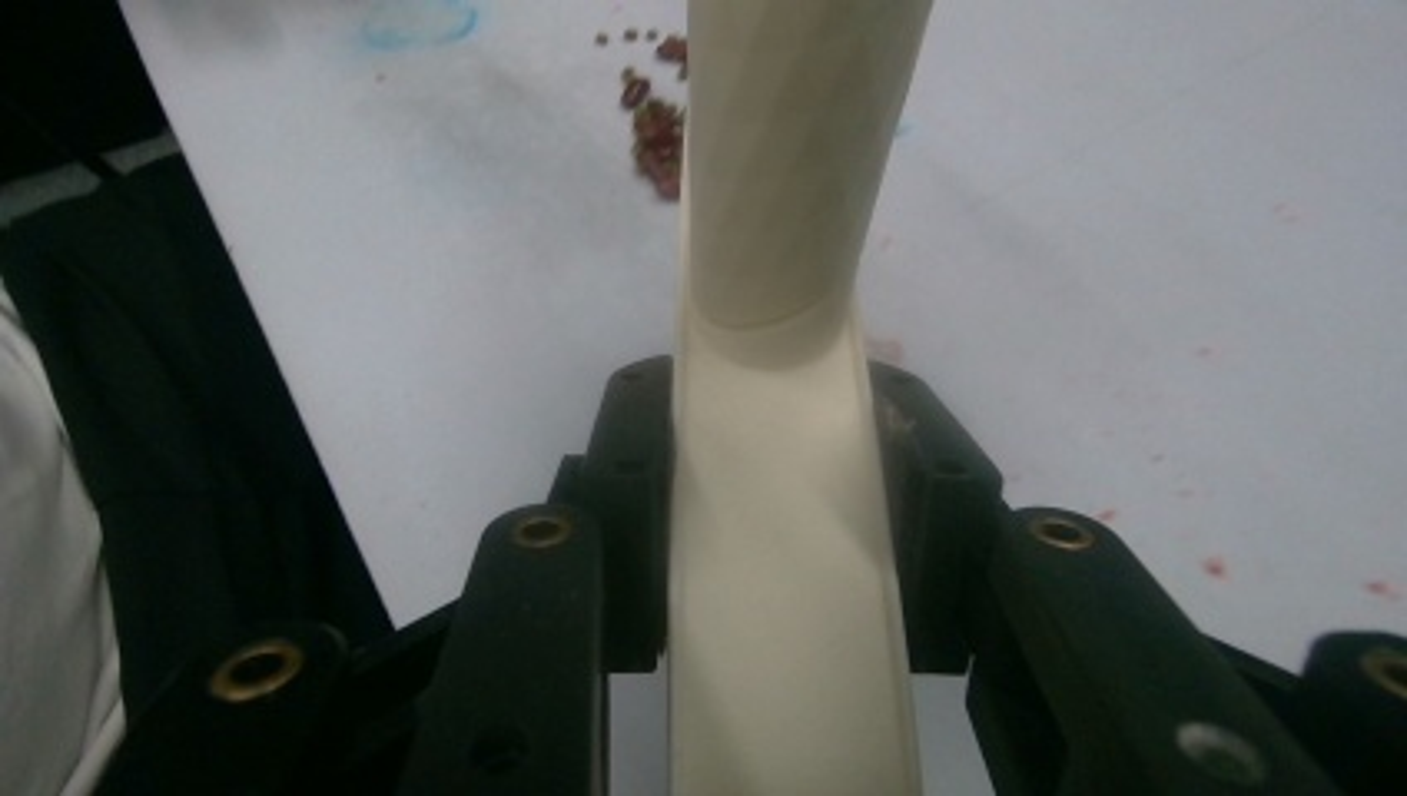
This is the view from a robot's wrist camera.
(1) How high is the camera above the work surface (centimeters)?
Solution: around 17.5 centimetres
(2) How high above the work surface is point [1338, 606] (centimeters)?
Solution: around 0.0 centimetres
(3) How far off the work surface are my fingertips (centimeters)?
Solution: around 7.6 centimetres
